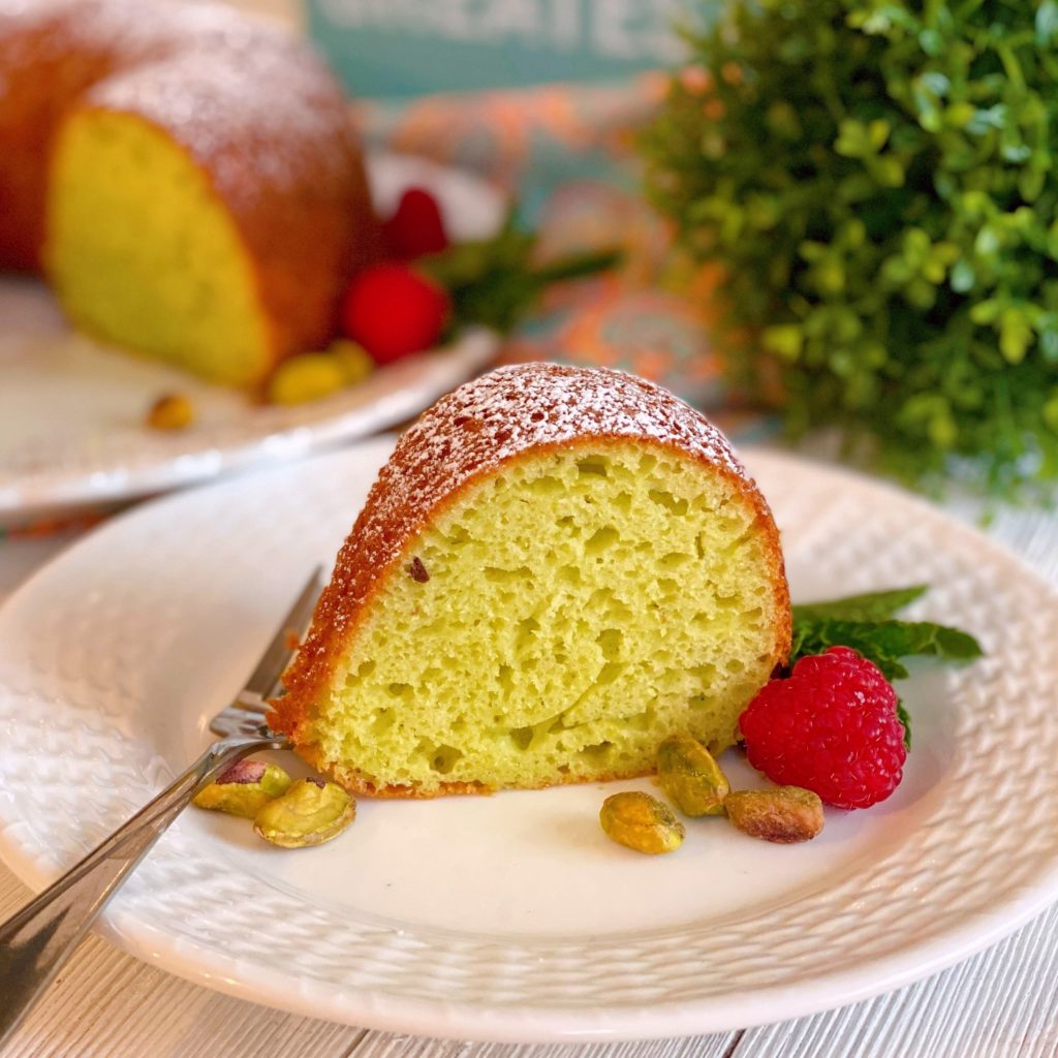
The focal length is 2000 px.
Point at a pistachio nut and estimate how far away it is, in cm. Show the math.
Pixel: (306, 814)
Edge pixels: (254, 830), (354, 801)
Apparent size = √((354 - 254)² + (830 - 801)²) = 104 px
Physical size ≈ 1.5 cm
Distance = focal length × physical size / apparent size = 2000 × 1.5 / 104 = 28.8 cm
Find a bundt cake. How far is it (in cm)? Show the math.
Pixel: (541, 592)
Edge pixels: (288, 733), (749, 478)
Apparent size = √((749 - 288)² + (733 - 478)²) = 527 px
Physical size ≈ 7.9 cm
Distance = focal length × physical size / apparent size = 2000 × 7.9 / 527 = 30.0 cm
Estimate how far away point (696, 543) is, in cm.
30.2
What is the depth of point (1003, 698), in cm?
31.1
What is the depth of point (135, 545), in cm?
35.2
